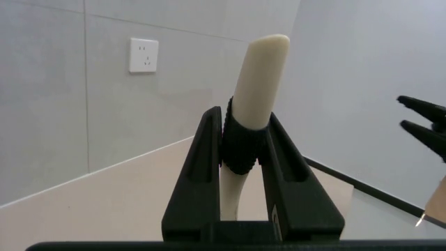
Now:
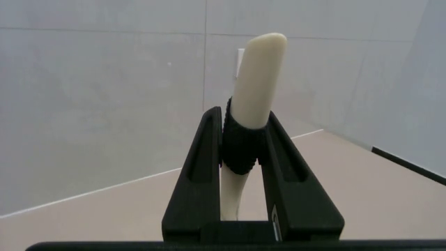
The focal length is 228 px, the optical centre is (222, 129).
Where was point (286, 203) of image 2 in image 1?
on the gripper
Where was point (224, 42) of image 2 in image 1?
[112, 27]
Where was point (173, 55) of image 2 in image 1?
[33, 35]
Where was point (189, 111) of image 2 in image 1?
[65, 112]
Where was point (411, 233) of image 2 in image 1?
hidden
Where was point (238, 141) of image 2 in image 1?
on the gripper
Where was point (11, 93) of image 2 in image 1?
out of view
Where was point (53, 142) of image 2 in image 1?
out of view
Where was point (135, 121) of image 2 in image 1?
out of view
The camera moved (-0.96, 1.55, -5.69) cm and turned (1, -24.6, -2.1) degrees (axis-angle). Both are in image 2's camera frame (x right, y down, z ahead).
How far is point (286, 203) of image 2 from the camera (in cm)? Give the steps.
Match in image 1: it moves with the camera, so can't triangulate
Estimated depth ~ 7.0 cm
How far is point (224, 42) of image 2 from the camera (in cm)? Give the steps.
Match in image 1: (112, 27)
Lens distortion: small
Without the rotation = (112, 27) rotated by (-1, 24.6, 2.1) degrees = (221, 39)
Disparity in x = 221 - 224 = -3 px, too small to triangulate
Estimated depth ~ 63.3 cm
